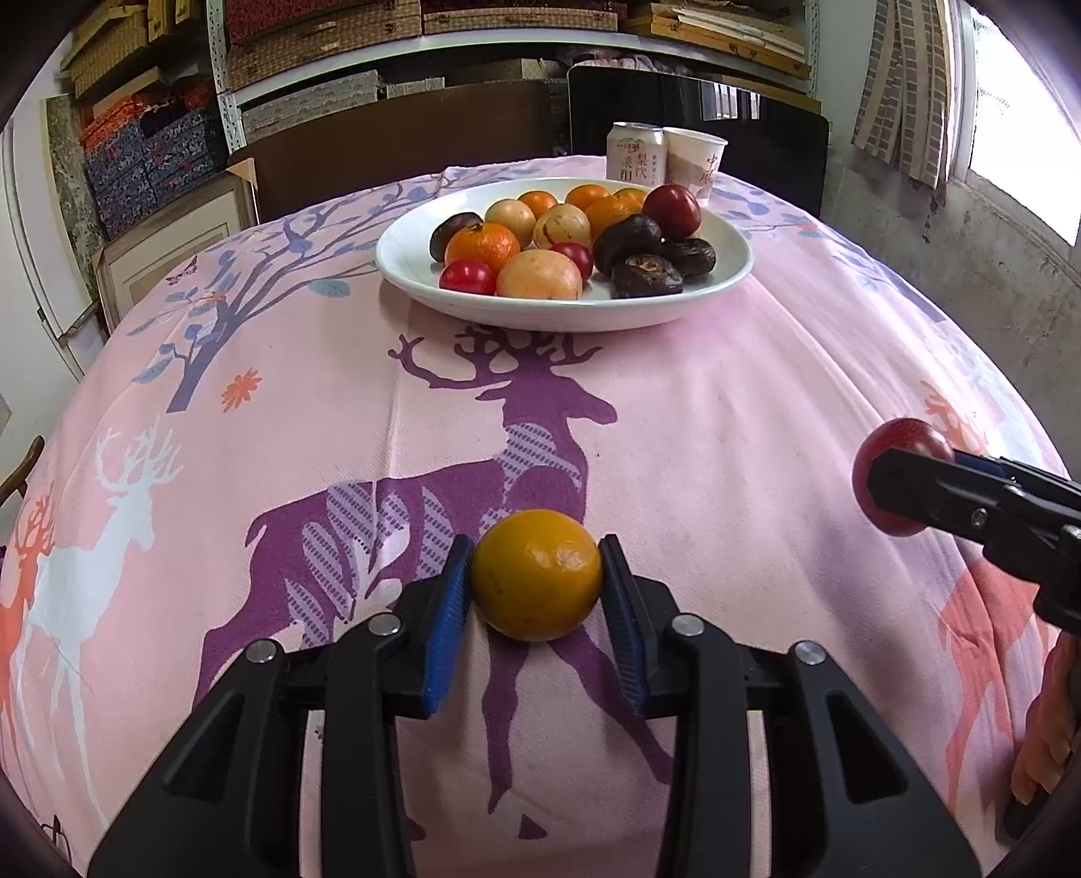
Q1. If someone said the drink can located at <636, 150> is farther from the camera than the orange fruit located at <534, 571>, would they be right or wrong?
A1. right

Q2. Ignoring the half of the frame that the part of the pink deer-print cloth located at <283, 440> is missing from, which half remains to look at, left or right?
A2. left

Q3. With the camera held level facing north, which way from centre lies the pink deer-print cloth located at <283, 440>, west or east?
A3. west

